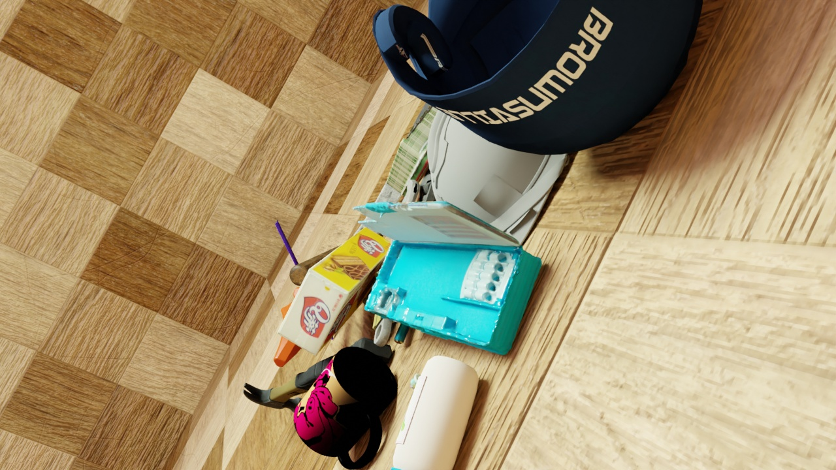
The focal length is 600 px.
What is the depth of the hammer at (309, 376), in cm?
85.1
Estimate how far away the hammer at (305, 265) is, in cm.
97.6
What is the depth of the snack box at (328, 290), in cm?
86.6
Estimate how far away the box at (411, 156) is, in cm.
91.6
